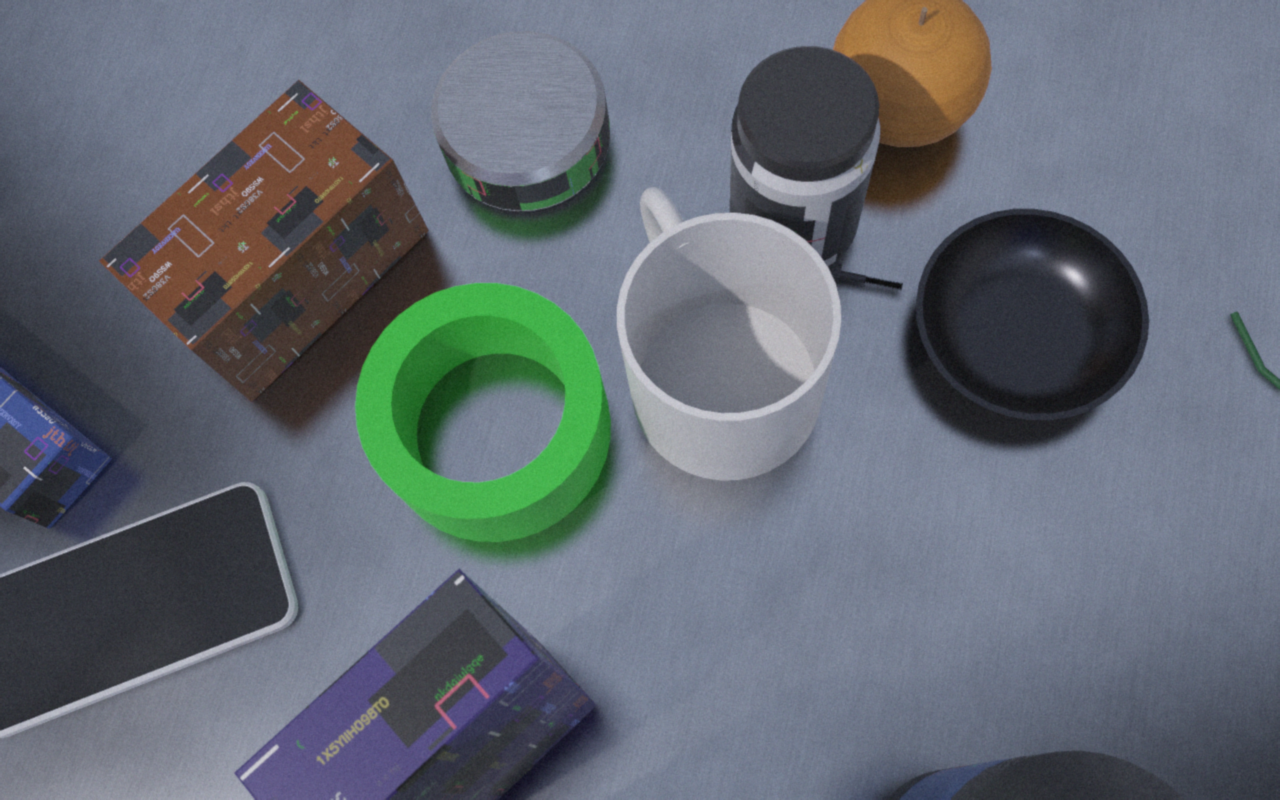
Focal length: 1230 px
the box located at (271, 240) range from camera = 534 millimeters
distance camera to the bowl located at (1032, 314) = 575 millimeters
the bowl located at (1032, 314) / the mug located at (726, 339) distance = 143 millimeters
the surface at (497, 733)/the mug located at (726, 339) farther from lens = the mug located at (726, 339)
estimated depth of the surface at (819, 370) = 480 millimeters
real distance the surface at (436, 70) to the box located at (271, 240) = 157 millimeters
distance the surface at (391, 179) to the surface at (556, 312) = 97 millimeters
